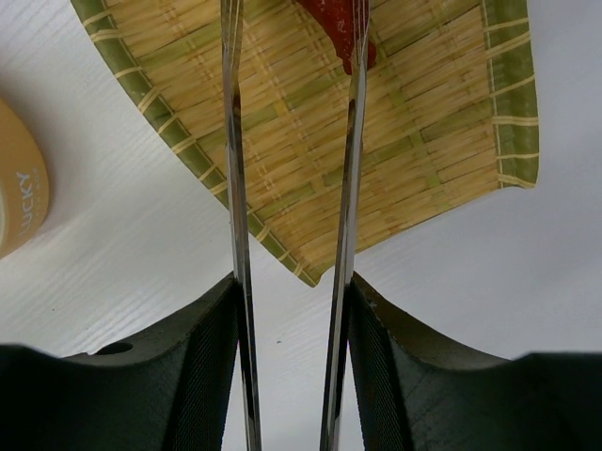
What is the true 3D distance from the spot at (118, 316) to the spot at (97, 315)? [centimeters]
1.5
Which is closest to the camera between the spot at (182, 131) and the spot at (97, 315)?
spot at (182, 131)
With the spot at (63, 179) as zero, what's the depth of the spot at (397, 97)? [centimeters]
-4.3
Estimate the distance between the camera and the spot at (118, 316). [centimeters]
25.8
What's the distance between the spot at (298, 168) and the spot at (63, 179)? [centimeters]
14.5
